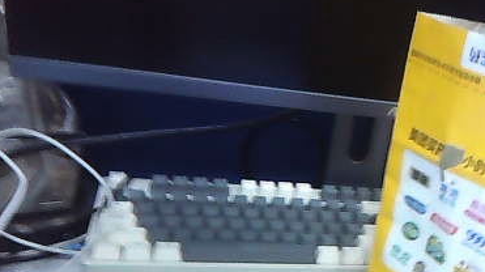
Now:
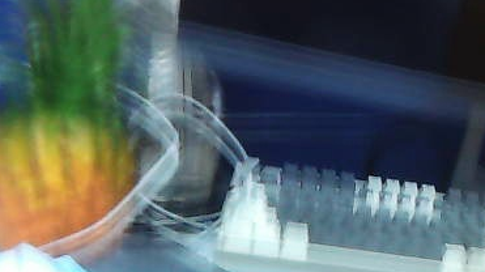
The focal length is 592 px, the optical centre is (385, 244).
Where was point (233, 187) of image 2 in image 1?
[97, 209]
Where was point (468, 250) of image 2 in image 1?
[342, 250]
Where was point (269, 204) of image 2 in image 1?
[138, 224]
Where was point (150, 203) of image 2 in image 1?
[10, 236]
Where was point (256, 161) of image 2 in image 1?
[121, 176]
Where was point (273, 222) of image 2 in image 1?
[143, 244]
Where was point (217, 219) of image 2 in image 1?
[84, 243]
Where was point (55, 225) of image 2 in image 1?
out of view
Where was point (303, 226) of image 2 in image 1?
[175, 245]
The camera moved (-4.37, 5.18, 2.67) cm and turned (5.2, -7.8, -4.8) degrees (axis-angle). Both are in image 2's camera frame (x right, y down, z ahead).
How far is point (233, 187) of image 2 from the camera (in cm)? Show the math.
Same point in image 1: (97, 209)
Lens distortion: small
Corrected for the turn = (97, 209) rotated by (-5.2, 7.8, 4.8) degrees = (193, 244)
Disparity in y = 244 - 187 = 57 px
Pixels from centre = 244 - 244 = 0 px
Depth = (focal length × move down - pixels from centre × move ahead) / disparity = (592 × 5.18 - 0 × 2.67) / 57 = (3066.56 - 0) / 57 = 3066.56 / 57 = 53.8 cm
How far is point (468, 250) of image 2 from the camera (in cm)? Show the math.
Same point in image 1: (342, 250)
Lens distortion: small
Corrected for the turn = (342, 250) rotated by (-5.2, 7.8, 4.8) degrees = (420, 304)
Disparity in y = 304 - 250 = 54 px
Pixels from centre = 304 - 244 = 60 px
Depth = (focal length × move down - pixels from centre × move ahead) / disparity = (592 × 5.18 - 60 × 2.67) / 54 = (3066.56 - 160.2) / 54 = 2906.36 / 54 = 53.8 cm
